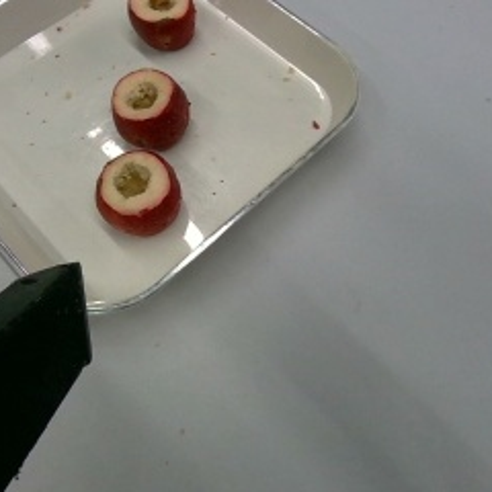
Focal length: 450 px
Width across the cored red fruit slice at (138,197), please. In centimeters, please.
2.8 centimeters.

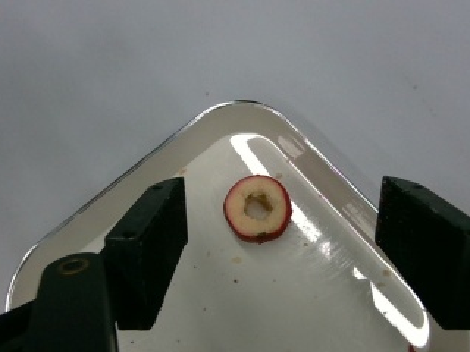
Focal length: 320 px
Width across the red-skinned fruit slice at (257,201), please. In centimeters, please.
2.8 centimeters.

